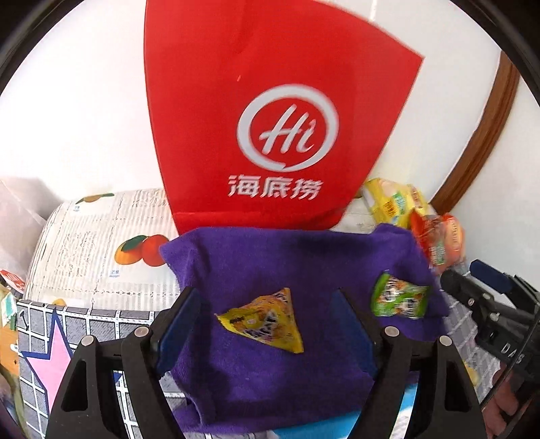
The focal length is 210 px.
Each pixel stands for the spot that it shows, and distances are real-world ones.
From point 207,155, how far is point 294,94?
0.09 meters

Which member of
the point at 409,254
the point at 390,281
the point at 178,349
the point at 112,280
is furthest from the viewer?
the point at 409,254

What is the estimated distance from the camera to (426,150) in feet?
1.12

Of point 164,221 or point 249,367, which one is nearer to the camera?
point 249,367

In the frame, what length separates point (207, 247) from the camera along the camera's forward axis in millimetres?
223

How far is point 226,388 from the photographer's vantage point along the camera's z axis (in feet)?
0.51

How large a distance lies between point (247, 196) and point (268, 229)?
0.164 ft

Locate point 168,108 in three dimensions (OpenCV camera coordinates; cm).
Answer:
(-7.3, -9.3, 12.0)

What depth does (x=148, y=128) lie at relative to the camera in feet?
0.74

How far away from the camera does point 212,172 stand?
0.18 meters

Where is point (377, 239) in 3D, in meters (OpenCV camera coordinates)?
(0.161, 0.006, 0.271)

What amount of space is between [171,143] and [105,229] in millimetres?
197

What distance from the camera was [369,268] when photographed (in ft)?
0.87

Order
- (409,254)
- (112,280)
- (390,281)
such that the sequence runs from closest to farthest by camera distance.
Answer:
(112,280) < (390,281) < (409,254)

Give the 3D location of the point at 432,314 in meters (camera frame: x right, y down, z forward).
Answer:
(0.237, 0.113, 0.210)

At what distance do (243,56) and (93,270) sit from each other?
11.27 inches

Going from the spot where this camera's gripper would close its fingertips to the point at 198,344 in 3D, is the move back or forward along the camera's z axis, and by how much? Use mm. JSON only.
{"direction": "forward", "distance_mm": 35}

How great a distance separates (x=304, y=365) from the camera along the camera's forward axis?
0.596 feet

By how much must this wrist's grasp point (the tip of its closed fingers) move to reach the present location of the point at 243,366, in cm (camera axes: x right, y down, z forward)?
(-2.2, 9.4, 4.3)

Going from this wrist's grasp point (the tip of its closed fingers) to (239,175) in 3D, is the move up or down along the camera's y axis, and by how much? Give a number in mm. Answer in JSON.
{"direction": "up", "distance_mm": 90}

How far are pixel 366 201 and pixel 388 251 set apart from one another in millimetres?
129

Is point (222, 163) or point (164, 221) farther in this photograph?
point (164, 221)

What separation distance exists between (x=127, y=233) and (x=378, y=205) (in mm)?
408

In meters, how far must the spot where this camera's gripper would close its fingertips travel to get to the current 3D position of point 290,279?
0.11

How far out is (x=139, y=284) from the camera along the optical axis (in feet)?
0.68

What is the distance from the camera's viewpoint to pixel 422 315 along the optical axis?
19.9 centimetres

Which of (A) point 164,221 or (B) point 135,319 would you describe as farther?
(A) point 164,221
